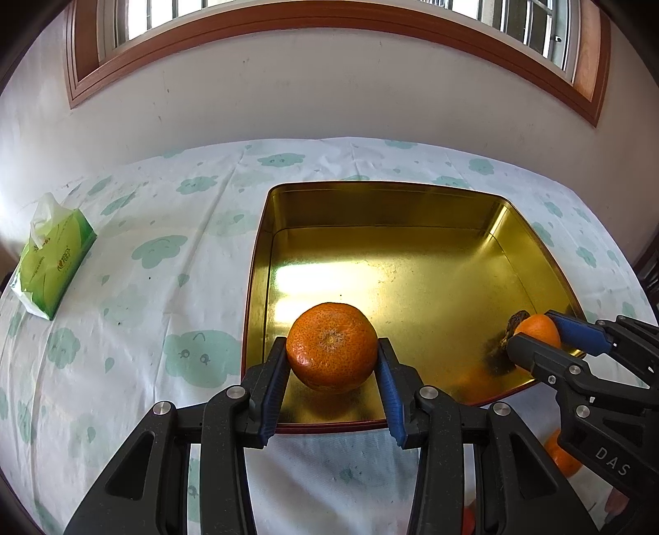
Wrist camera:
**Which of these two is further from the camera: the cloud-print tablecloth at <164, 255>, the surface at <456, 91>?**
That's the surface at <456, 91>.

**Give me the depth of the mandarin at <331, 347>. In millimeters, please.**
Approximately 99 millimeters.

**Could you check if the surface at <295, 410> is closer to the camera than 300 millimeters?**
Yep.

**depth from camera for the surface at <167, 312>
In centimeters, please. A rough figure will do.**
Somewhere near 17 centimeters.

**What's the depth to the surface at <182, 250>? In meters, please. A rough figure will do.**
Approximately 0.21 meters.

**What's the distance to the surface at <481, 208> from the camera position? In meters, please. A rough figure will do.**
0.21 meters, roughly.

